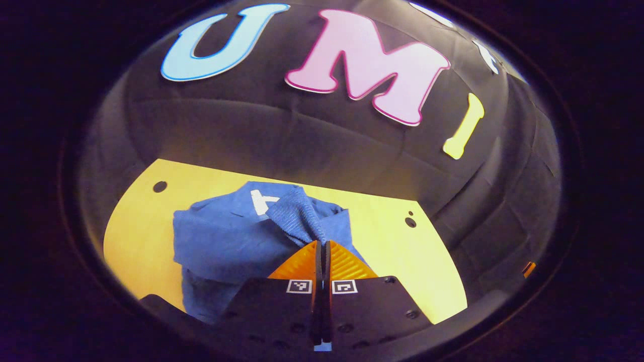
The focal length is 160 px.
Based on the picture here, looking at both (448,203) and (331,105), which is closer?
(331,105)

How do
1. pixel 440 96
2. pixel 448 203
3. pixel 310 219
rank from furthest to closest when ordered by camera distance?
pixel 448 203 → pixel 440 96 → pixel 310 219

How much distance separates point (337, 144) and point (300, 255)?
36.3 centimetres

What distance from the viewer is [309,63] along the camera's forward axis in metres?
0.251

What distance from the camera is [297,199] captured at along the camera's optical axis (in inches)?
7.51

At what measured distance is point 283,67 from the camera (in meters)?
0.254

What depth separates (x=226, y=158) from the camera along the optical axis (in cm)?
42.0

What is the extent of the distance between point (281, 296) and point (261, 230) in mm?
274

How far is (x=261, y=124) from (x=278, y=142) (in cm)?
7.2

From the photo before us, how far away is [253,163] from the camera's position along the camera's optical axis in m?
0.446

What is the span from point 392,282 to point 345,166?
0.426m

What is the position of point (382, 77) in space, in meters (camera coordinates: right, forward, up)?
(0.139, 0.271, 0.281)

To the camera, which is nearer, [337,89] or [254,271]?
[254,271]

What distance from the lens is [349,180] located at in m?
0.515

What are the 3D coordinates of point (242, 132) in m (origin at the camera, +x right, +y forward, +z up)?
(-0.206, 0.366, 0.156)

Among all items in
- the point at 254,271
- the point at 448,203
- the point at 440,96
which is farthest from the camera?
the point at 448,203

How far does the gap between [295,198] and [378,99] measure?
0.318m

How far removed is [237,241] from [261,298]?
26.4 centimetres

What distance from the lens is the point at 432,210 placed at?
2.378ft

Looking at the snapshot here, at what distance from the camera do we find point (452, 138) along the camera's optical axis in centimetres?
38.4

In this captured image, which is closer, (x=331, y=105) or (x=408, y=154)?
(x=331, y=105)

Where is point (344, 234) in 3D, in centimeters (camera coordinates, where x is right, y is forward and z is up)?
(5.5, 36.4, -13.3)

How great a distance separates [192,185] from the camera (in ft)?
1.203
